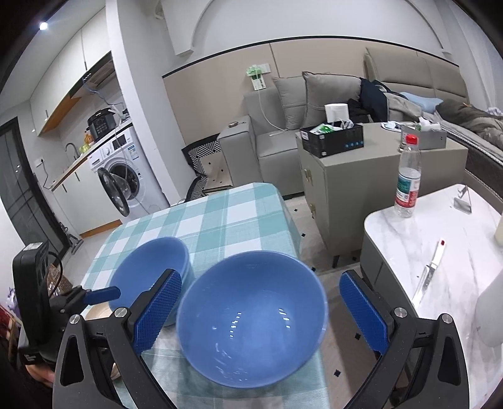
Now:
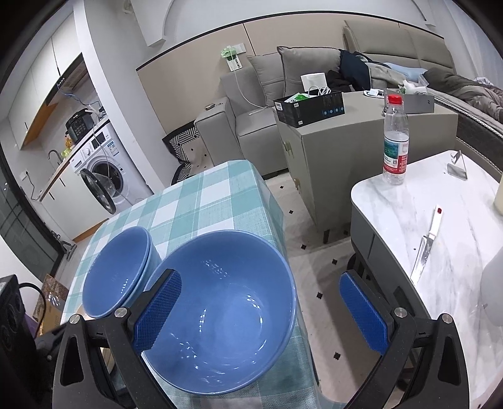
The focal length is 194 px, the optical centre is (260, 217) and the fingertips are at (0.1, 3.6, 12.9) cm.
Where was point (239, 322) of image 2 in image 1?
[268, 330]
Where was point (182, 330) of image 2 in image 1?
[215, 333]
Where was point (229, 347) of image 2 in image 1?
[257, 350]
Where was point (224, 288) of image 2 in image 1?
[255, 300]
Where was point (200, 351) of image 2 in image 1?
[230, 351]
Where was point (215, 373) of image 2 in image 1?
[241, 371]
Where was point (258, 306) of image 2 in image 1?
[288, 319]
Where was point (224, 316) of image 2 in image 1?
[254, 324]
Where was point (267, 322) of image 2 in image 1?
[296, 332]
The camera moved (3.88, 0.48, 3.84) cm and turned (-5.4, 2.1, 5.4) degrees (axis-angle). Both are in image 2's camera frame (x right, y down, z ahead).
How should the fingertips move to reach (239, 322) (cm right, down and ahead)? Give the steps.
Same point in image 1: (268, 330)
Lens distortion: too large to triangulate
Estimated depth ≈ 19.7 cm
Right of the camera ≈ -2.4 cm
Down from the camera ≈ 11.9 cm
Offset = (right, down, depth) − fingertips = (-2.4, 11.9, 19.7) − (0.1, 3.6, 12.9) = (-2.5, 8.3, 6.8) cm
Would closing now pinch that exact spot? no
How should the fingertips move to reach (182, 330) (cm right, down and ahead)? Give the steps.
Same point in image 1: (215, 333)
Lens distortion: too large to triangulate
Estimated depth ≈ 18.4 cm
Right of the camera ≈ -9.1 cm
Down from the camera ≈ 13.2 cm
Offset = (right, down, depth) − fingertips = (-9.1, 13.2, 18.4) − (0.1, 3.6, 12.9) = (-9.2, 9.6, 5.5) cm
Would closing now pinch that exact spot? no
